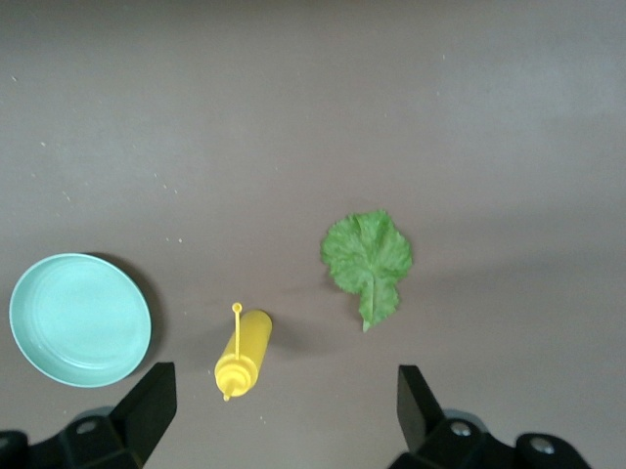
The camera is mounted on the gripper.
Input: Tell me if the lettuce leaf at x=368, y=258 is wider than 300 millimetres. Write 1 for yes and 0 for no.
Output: 0
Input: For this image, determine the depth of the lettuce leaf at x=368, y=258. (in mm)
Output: 515 millimetres.
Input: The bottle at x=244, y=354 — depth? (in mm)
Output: 416 millimetres.
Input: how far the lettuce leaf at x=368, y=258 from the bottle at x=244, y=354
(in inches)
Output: 8.1 inches.
